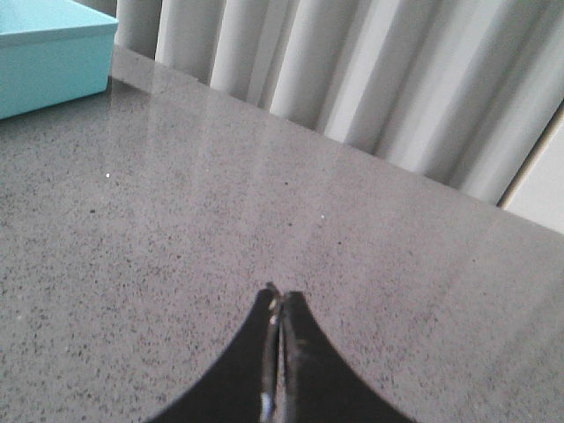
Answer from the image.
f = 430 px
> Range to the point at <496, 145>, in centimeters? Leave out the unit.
67.0
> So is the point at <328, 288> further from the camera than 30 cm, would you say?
yes
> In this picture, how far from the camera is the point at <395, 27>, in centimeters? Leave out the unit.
63.2
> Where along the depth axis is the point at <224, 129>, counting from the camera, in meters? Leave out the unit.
0.649
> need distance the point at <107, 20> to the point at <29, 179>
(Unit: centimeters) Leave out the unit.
28.1
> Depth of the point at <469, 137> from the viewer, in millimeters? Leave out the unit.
696
